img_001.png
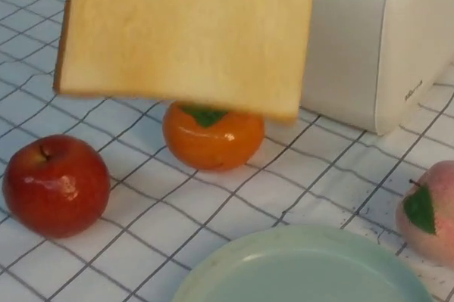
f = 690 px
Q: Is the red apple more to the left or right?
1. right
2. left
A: 2.
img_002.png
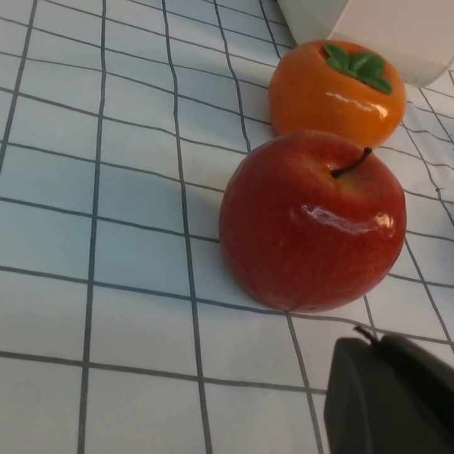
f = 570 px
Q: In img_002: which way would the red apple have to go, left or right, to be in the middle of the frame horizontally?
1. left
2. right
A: 1.
